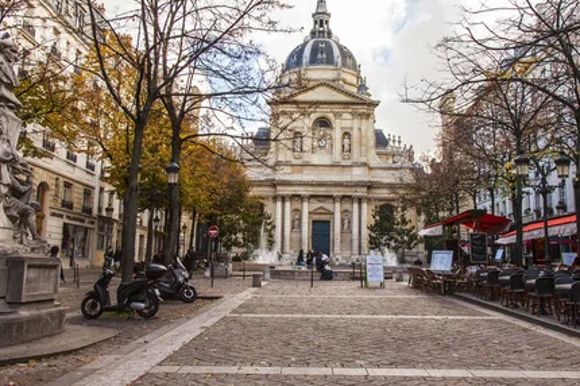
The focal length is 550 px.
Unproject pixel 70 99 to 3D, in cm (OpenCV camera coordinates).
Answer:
(-696, -299, 1758)

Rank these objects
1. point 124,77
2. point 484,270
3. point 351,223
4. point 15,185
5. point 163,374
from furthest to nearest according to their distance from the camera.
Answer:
point 351,223 → point 124,77 → point 484,270 → point 15,185 → point 163,374

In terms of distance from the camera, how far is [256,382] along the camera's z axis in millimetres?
6035

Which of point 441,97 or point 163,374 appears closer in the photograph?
point 163,374

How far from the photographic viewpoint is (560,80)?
13.8m

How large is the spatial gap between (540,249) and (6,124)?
3261 cm

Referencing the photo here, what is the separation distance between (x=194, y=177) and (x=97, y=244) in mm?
14039

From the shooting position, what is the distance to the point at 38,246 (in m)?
8.50

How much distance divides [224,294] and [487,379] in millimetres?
13022

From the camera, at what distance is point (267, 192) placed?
61433 millimetres

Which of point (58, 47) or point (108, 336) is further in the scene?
point (58, 47)

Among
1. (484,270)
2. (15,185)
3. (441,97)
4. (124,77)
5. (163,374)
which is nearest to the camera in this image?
(163,374)

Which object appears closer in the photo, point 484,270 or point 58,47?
point 484,270

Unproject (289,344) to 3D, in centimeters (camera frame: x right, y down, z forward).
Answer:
(-1, 230, 852)

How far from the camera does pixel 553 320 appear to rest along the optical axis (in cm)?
1132

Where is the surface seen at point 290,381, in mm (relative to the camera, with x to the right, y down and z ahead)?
(8, 2043, 6111)

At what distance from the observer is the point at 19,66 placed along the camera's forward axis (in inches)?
711

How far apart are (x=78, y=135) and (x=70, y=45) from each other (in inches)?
444

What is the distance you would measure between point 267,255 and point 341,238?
8495 millimetres

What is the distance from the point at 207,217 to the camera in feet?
136

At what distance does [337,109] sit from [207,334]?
54.3 meters

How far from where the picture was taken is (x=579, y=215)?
13602mm

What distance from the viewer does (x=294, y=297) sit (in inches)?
708
